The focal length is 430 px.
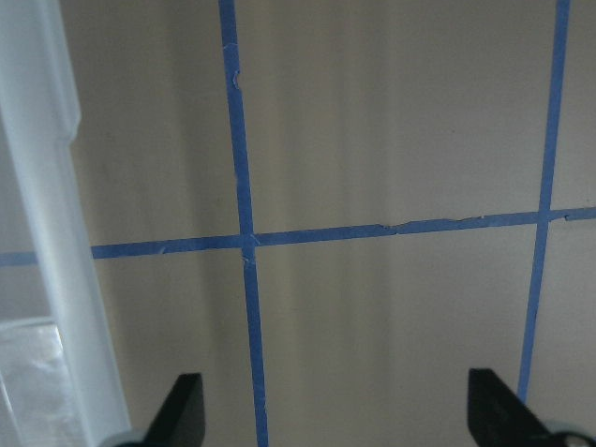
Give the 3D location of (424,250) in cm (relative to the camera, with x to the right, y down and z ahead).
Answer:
(10.2, 2.2, 34.6)

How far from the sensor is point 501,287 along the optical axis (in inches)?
14.32

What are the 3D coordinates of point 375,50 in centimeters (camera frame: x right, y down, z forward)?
(5.3, -12.0, 29.8)

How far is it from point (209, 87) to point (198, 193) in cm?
7.4

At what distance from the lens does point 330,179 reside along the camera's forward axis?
0.32 meters

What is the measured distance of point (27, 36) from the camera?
0.27 m

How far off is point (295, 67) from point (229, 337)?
0.697 feet

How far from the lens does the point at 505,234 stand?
35.0 centimetres

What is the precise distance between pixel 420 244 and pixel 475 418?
0.21m

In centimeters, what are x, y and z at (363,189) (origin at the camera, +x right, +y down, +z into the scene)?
(4.9, -2.5, 32.6)

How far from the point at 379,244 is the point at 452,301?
0.277 ft

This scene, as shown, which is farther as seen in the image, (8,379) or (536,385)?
(536,385)

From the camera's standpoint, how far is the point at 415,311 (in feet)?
1.19

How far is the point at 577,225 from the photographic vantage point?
355mm

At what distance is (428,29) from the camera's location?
29.8 cm

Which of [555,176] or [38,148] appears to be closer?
[38,148]

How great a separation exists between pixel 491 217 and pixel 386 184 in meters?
0.09

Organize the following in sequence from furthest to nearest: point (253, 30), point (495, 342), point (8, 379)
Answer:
point (495, 342), point (8, 379), point (253, 30)

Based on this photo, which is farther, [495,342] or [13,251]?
[495,342]

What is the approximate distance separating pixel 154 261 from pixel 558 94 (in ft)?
1.07

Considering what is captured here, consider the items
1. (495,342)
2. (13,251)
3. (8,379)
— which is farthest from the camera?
(495,342)

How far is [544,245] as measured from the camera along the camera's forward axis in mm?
357

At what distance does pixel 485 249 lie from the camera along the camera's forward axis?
0.35 meters
